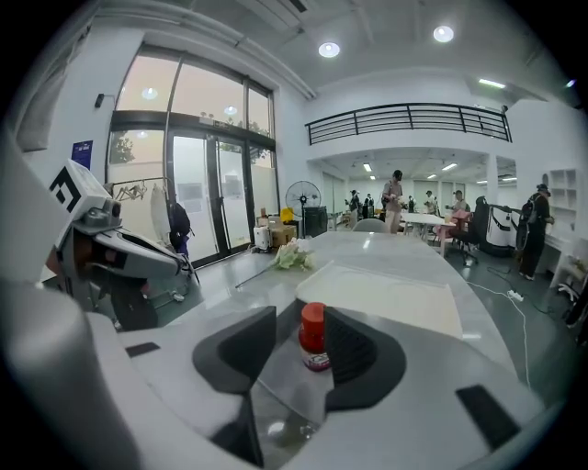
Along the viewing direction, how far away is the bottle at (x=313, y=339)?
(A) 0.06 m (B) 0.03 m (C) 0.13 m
C
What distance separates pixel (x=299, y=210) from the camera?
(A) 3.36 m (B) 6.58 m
A
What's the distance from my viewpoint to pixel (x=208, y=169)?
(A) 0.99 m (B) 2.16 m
B
